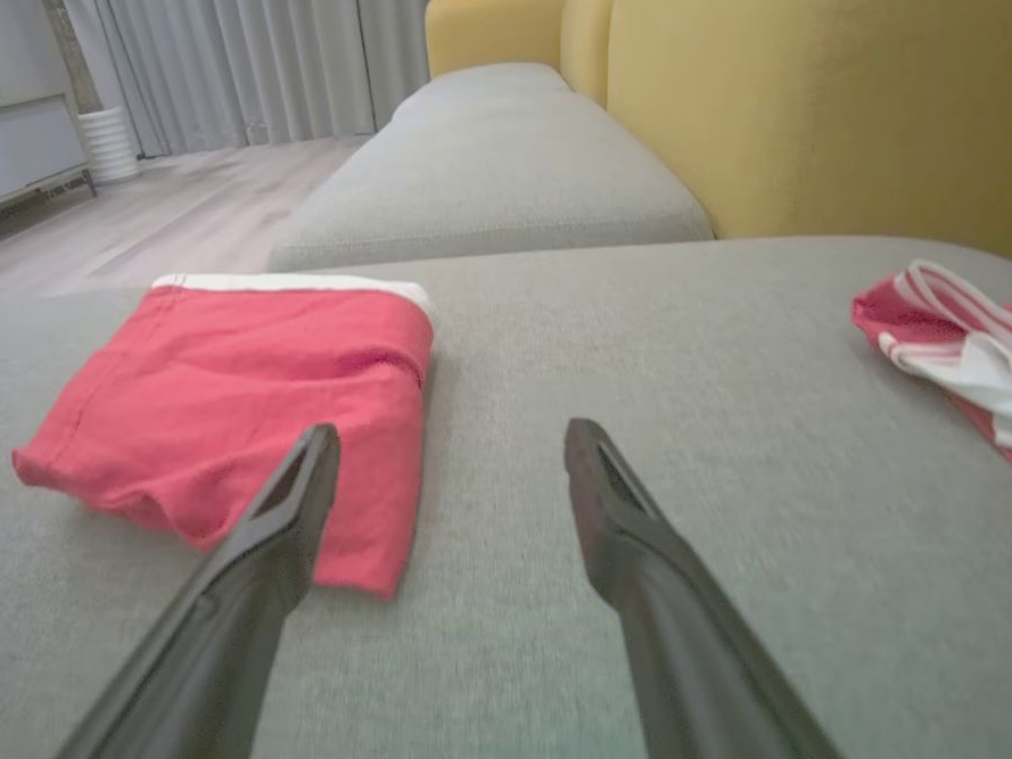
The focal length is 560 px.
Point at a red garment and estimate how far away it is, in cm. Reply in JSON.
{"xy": [232, 364], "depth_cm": 25.3}
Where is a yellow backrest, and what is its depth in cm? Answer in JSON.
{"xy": [870, 85], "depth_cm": 48.6}
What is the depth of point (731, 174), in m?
0.651
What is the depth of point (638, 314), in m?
0.333
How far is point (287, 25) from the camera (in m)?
3.392
